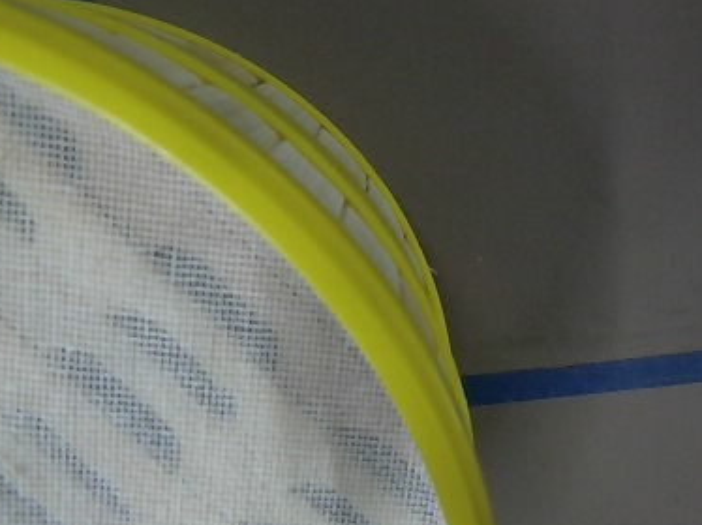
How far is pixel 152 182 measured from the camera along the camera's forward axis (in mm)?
154

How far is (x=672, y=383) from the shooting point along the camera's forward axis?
9.93 inches

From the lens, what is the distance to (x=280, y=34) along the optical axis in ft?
0.762

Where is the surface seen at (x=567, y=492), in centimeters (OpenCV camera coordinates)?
(6.7, 7.1, 26.1)

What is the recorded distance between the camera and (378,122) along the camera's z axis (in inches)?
9.33

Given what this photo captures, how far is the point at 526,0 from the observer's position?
229 millimetres

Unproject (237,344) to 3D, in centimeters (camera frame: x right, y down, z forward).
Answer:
(-2.0, 1.5, 16.0)

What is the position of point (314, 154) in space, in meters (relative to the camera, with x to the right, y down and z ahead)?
(-0.006, -0.018, 0.144)

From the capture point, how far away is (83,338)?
16.1 cm

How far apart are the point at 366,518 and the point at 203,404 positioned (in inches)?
1.49

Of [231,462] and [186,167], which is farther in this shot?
[231,462]

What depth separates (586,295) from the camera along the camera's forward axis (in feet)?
0.809

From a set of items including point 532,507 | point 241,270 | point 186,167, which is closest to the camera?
point 186,167

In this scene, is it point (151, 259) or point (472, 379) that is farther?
point (472, 379)

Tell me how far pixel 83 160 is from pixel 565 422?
163 mm

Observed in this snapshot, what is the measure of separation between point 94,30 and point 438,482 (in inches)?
3.31

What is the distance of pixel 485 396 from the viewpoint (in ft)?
0.833

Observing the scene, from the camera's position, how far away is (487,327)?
249mm

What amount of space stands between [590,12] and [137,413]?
0.509ft

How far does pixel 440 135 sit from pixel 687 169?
7.1 cm

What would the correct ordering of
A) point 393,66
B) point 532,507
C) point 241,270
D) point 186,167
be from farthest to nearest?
point 532,507 → point 393,66 → point 241,270 → point 186,167

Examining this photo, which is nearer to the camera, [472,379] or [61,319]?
[61,319]

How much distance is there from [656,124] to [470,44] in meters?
0.057
